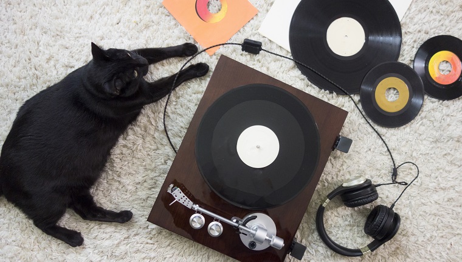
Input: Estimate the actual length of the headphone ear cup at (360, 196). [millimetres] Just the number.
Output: 90
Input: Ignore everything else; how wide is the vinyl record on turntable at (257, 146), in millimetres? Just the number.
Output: 300
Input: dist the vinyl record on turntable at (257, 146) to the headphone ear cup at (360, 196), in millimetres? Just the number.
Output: 289
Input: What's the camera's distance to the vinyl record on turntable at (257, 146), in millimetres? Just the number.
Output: 1119
